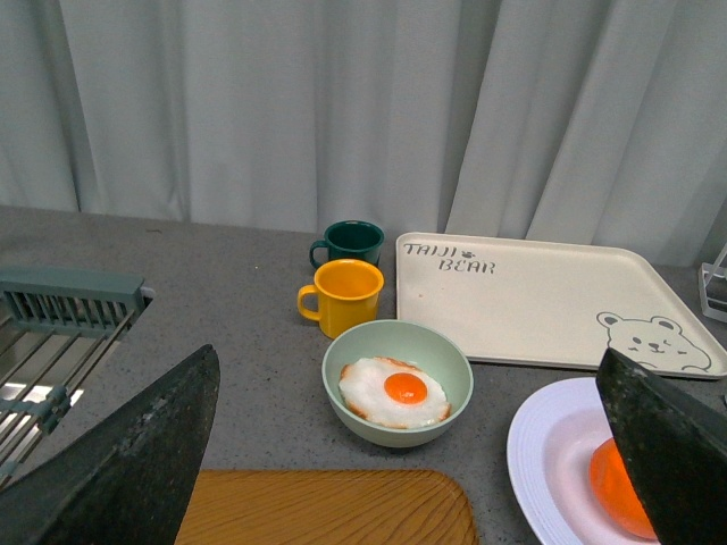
Aiming the tool tip at the plate seen at (559, 426) without moving forward requires 17.0 centimeters right and 25.6 centimeters down.
Along the tool axis, the fried egg sits beyond the tool tip by 23.6 centimeters.
In the wrist camera image, the vertical offset of the fried egg from the gripper's pointing line is 23.8 centimeters down.
Measured against the claw, the yellow mug lies left.
The yellow mug appears at a camera distance of 54.0 centimeters.
